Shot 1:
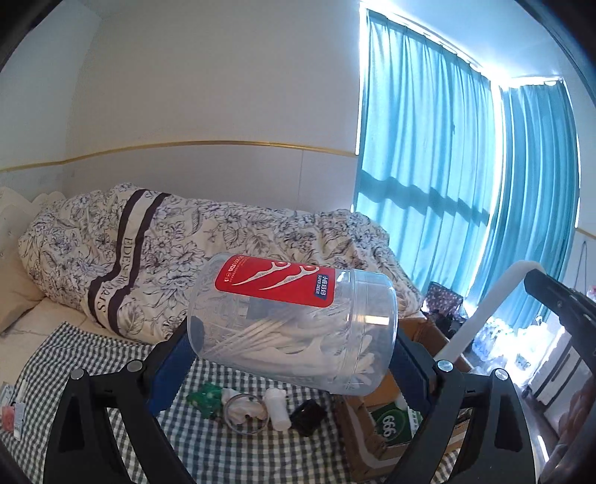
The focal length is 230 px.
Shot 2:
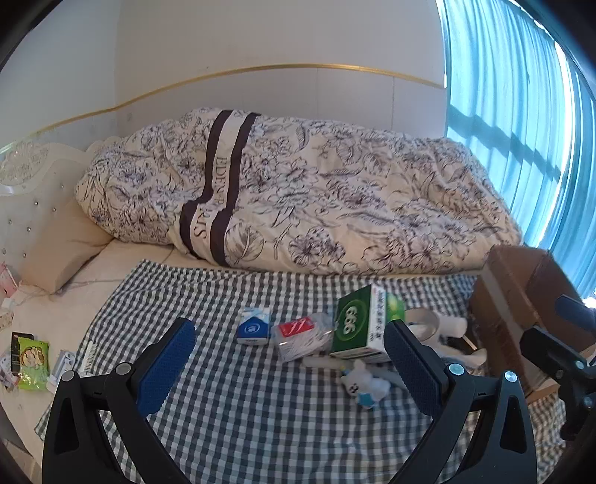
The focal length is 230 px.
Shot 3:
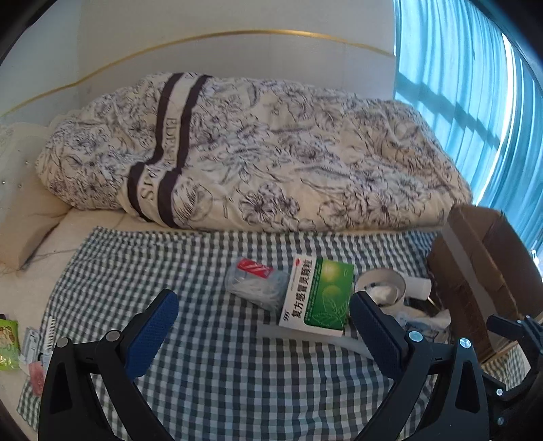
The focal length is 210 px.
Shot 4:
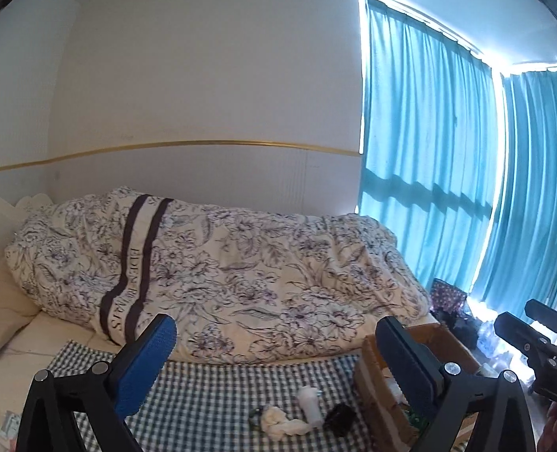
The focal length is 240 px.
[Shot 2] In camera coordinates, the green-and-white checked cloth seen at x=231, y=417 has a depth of 259 mm.
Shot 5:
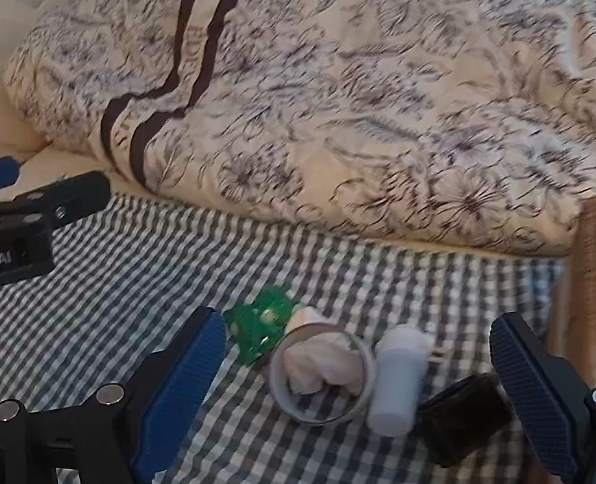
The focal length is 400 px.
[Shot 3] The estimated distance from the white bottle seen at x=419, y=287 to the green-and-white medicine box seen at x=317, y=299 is 173 mm.
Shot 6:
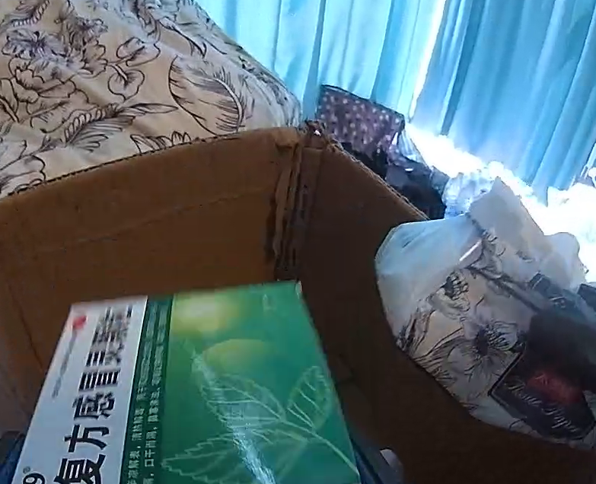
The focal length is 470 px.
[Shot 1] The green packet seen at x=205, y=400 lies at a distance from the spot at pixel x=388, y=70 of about 1901 mm.
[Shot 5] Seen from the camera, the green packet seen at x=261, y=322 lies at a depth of 377 mm.
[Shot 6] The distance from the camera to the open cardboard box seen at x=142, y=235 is 276 mm.
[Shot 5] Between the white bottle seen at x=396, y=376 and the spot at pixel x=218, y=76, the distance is 635 mm.
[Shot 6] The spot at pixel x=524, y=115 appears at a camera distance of 1858 mm.
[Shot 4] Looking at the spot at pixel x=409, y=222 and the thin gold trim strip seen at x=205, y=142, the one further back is the spot at pixel x=409, y=222.
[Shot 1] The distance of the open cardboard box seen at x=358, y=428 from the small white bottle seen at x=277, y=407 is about 158 mm.
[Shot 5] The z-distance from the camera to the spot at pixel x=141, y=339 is 399 mm.
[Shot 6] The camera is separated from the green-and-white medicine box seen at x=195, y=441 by 91 mm.
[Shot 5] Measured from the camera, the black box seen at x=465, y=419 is 255 mm away.
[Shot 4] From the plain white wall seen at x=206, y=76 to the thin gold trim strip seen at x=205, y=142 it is 402 mm.
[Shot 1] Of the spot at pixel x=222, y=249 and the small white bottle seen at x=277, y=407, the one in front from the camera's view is the small white bottle seen at x=277, y=407.
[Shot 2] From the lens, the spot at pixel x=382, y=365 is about 318 mm away.
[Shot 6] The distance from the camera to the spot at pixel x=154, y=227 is 280 mm.
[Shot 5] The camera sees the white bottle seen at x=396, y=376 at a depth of 285 mm.
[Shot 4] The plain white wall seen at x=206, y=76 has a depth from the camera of 1128 mm.
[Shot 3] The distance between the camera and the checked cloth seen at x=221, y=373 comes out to 230 mm.
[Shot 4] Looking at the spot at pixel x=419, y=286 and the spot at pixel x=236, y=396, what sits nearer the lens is the spot at pixel x=236, y=396.
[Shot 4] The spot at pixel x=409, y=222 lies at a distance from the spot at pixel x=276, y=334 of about 1385 mm.
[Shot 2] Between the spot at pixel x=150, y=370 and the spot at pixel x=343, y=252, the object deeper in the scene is the spot at pixel x=343, y=252.
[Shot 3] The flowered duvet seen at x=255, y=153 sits 533 mm from the camera.
